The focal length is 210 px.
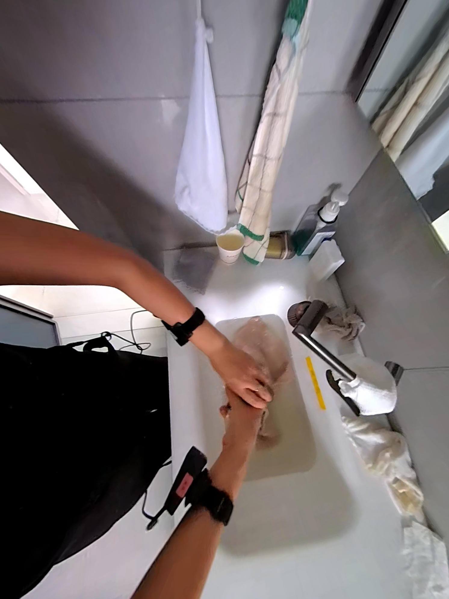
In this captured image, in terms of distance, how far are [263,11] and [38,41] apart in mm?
241

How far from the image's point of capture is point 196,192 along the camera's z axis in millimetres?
380

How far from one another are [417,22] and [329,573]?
88.1 cm

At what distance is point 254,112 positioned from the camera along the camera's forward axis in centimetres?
31.2

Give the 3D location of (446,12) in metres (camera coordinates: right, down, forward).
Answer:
(0.265, -0.343, 0.248)

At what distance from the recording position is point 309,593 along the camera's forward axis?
0.384 m

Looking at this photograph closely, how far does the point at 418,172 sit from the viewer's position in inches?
15.62

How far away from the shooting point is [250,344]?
614mm

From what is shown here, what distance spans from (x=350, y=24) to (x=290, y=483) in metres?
0.758

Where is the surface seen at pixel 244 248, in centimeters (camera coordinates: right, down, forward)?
(5.3, -13.6, 55.2)

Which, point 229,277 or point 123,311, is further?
point 123,311

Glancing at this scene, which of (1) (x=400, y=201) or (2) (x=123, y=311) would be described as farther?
(2) (x=123, y=311)

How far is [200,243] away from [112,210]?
8.84 inches

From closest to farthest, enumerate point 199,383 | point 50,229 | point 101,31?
point 101,31 → point 50,229 → point 199,383

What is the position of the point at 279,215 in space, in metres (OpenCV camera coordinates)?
(0.142, -0.218, 0.538)

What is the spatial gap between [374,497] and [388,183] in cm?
67.8

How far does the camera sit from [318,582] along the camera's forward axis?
1.291ft

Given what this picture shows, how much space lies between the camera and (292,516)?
1.321 ft

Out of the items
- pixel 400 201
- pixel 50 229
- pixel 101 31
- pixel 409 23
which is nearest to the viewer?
pixel 101 31

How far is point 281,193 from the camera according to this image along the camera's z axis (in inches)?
18.70

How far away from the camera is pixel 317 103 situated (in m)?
0.316

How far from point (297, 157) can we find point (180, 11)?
0.849 feet
